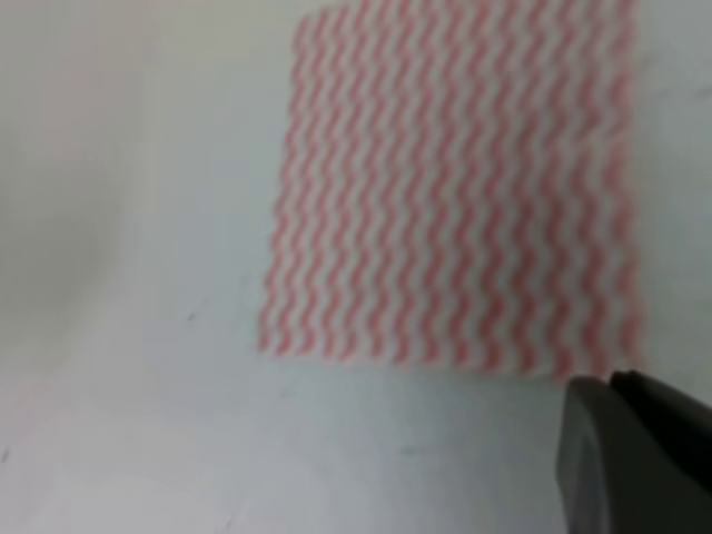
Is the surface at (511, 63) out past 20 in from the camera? nope
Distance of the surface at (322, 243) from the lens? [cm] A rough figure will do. The surface at (322, 243) sits about 37 cm away.
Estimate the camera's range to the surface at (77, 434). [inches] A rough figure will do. Roughly 18 in.
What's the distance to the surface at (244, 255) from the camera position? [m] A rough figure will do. 0.40 m from the camera.
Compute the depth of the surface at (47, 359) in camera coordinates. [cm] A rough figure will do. Approximately 49 cm.
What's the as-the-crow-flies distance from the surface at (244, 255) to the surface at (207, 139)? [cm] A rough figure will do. That's roughly 9 cm.
